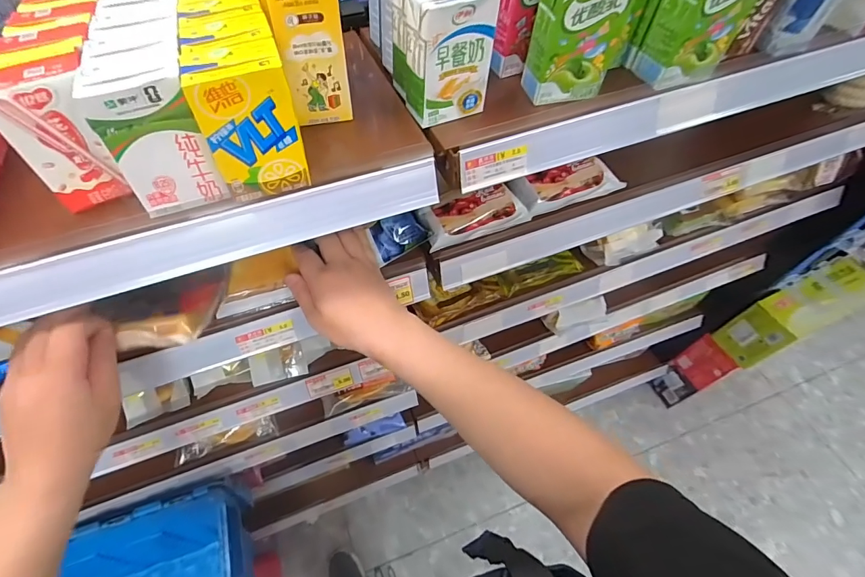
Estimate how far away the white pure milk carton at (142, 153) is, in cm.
30.5
